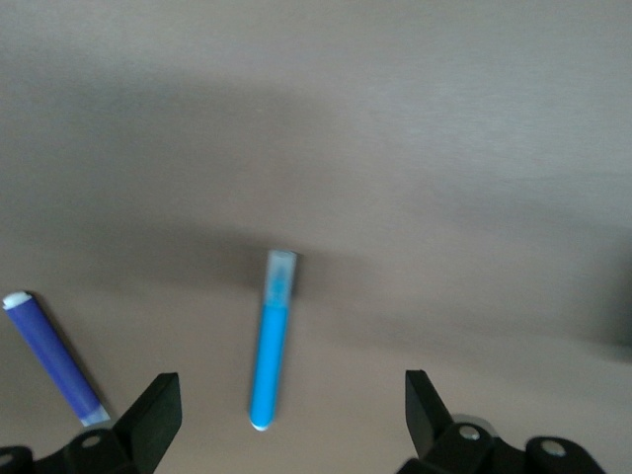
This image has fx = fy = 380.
physical length of the purple marker @ <54, 370>: 11 cm
distance from the blue marker @ <272, 341> to the purple marker @ <54, 370>: 15 cm
gripper opening for the blue marker @ <272, 341>: 2 cm
